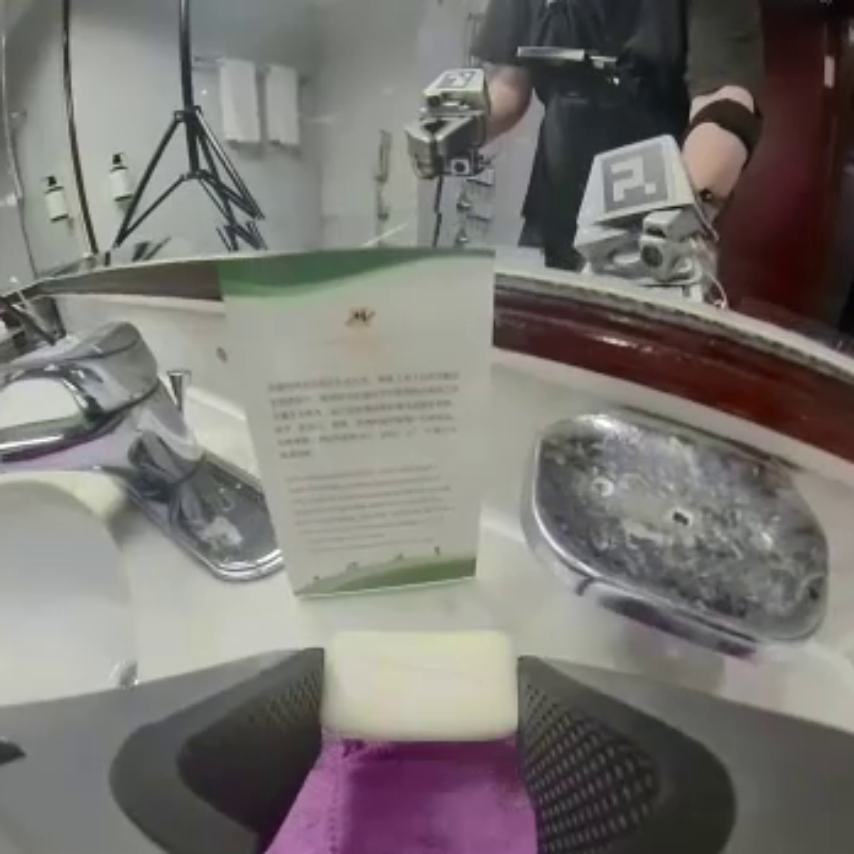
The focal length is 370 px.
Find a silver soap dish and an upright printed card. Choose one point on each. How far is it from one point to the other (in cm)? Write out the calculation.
Silver soap dish: pixel (680, 523), depth ≈ 10.1 cm
Upright printed card: pixel (357, 420), depth ≈ 13.5 cm
Difference in the image plane ≈ 11.1 cm
Depth difference = 13.5 − 10.1 = 3.4 cm
Total distance = √(difference in the image plane² + depth difference²) = √(11.1² + 3.4²) = 11.6 cm
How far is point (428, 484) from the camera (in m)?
0.154
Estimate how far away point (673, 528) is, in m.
0.100
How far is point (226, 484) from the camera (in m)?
0.234
